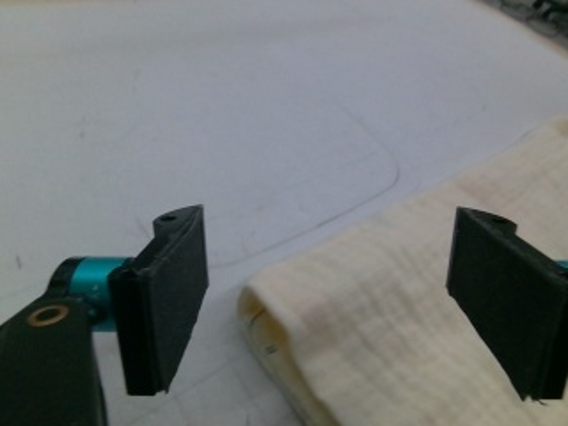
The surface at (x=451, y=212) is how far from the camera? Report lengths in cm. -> Estimated at 20.1 cm.
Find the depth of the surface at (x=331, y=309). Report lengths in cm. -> It's about 13.7 cm away.
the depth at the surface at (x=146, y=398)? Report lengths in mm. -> Depth: 118 mm.
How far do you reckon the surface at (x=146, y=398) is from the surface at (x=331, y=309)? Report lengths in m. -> It comes to 0.066 m.
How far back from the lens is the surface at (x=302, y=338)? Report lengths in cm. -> Roughly 12.6 cm.
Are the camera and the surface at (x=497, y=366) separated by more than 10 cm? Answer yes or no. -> yes
